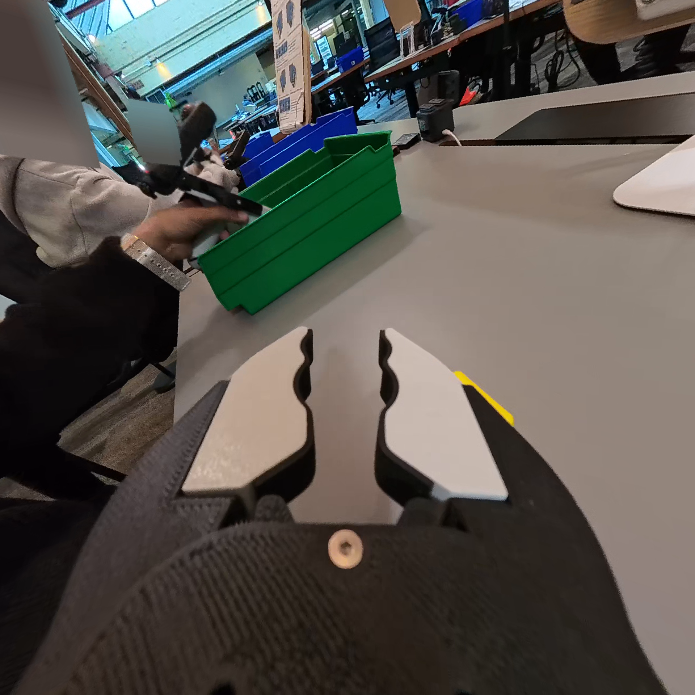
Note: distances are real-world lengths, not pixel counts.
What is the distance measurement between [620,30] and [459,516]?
32.5cm

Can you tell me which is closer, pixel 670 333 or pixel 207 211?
pixel 670 333

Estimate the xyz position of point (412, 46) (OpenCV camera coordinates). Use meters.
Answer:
(0.468, -2.166, 2.101)

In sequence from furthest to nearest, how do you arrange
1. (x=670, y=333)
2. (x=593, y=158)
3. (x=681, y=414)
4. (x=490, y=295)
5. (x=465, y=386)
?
(x=593, y=158), (x=490, y=295), (x=670, y=333), (x=681, y=414), (x=465, y=386)

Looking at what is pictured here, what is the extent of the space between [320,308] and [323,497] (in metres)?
0.22

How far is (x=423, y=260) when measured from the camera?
1.086ft

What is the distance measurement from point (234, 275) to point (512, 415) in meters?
0.33

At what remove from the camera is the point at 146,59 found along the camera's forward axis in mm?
4953

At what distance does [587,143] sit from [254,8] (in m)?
7.33

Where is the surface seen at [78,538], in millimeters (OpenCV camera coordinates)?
(-225, 160, 244)

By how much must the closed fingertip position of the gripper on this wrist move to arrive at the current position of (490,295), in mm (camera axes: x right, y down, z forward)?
(125, -38, 109)

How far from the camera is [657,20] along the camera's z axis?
0.18m

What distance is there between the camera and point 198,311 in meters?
0.50

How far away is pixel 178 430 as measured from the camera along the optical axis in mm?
77

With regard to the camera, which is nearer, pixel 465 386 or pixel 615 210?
pixel 465 386

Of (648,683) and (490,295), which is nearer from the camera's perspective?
(648,683)

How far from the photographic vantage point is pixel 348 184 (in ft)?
1.21

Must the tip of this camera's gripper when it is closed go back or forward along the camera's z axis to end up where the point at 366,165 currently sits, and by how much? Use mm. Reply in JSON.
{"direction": "forward", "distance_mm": 218}

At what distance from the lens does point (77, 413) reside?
0.34m

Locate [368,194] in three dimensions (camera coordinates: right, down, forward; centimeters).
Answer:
(2.8, -20.3, 38.7)

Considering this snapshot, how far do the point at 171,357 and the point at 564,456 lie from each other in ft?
7.40

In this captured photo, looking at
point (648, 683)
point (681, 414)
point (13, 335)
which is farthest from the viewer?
point (13, 335)

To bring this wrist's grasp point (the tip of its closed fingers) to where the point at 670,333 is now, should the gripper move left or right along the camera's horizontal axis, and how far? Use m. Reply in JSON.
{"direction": "right", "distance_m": 0.195}

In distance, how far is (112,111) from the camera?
4216mm

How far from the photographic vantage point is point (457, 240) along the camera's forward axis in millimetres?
331

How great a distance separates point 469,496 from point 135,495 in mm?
71

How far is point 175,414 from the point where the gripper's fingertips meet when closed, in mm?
276
